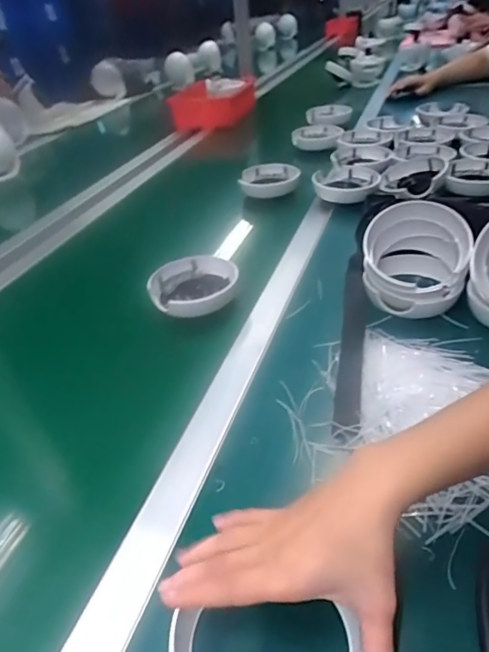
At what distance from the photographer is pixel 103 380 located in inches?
40.45

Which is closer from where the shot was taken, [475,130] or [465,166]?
[465,166]

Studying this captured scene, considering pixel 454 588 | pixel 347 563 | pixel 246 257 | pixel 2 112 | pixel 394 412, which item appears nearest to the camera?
pixel 347 563

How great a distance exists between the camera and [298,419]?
0.453 meters

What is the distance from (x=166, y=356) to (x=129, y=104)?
121.4 centimetres

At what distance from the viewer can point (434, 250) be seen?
61.1cm

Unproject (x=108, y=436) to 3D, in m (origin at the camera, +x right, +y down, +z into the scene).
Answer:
(-0.305, 0.246, 1.052)

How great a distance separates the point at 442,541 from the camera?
0.347 m

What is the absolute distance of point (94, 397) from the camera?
1.026 metres

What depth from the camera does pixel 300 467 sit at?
1.334ft

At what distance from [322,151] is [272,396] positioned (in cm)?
78.6

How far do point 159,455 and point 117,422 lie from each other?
0.132 m

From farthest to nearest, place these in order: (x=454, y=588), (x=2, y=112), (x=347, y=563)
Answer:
1. (x=2, y=112)
2. (x=454, y=588)
3. (x=347, y=563)

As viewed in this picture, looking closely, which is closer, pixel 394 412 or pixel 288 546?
pixel 288 546

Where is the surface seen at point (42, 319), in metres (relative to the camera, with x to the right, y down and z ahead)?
(-0.407, -0.013, 0.949)

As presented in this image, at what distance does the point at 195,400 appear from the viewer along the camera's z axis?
1.117m

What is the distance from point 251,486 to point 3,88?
74.27 inches

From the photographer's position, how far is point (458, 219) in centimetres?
55.6

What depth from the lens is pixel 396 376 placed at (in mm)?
469

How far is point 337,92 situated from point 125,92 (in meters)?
0.836

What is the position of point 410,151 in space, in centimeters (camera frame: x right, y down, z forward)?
(32.6, -34.2, 92.3)

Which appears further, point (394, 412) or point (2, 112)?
point (2, 112)

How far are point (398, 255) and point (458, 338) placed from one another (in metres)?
0.156
